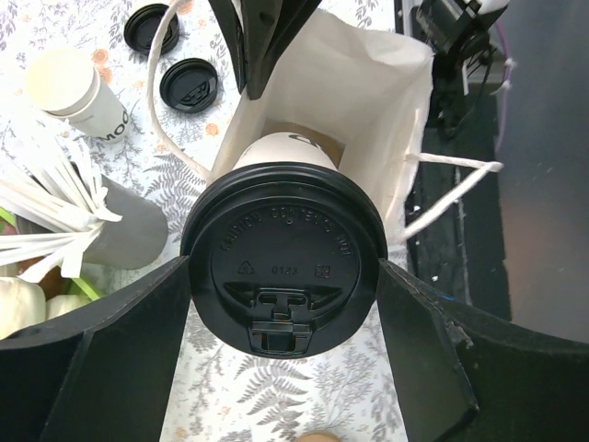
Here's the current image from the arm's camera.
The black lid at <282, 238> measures 7 cm across.
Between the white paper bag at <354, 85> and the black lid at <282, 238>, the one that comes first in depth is the black lid.
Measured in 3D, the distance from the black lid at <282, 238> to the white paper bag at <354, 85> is 22 cm.
